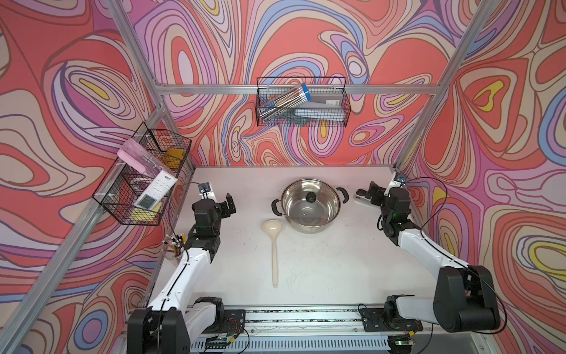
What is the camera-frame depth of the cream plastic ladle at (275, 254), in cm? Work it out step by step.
Physical size ≈ 26.9 cm
Opposite edges: (275, 219), (275, 288)
Size in the image = 288 - 219 = 69 px
Focal length ≈ 220 px
Distance = focal length × physical size / size in the image = 220 × 26.9 / 69 = 85.8 cm
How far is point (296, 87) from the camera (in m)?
0.815
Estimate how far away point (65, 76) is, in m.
0.549
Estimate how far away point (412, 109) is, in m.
1.002
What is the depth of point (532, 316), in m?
0.588
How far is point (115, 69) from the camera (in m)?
0.713
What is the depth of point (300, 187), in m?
0.953
